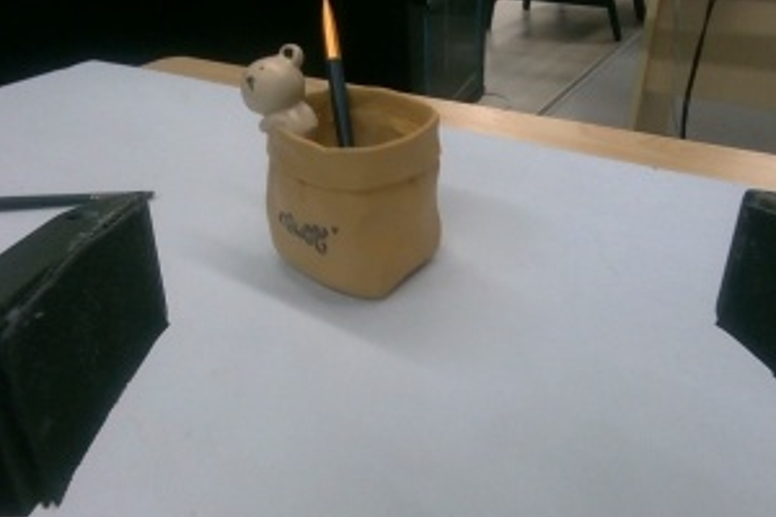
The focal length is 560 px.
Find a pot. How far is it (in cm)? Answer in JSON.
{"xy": [355, 205], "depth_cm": 23.3}
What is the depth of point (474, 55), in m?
2.150
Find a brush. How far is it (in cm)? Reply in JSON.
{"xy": [334, 37], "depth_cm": 27.7}
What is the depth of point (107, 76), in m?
0.576
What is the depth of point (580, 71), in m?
2.738
